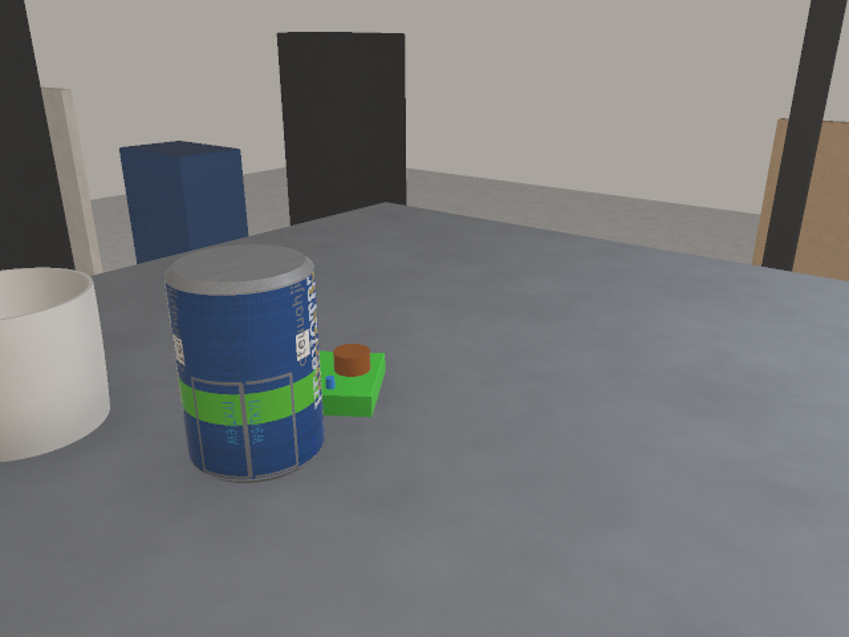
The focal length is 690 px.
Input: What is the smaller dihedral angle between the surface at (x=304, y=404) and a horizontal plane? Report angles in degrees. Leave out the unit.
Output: 90
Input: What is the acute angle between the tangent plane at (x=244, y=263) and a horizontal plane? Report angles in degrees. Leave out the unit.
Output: 0
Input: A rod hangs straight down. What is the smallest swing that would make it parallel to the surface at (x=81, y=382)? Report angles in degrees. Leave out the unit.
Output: 3
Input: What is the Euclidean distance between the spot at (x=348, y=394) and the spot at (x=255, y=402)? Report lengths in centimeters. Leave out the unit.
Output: 9
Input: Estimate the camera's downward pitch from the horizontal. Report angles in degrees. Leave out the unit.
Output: 21
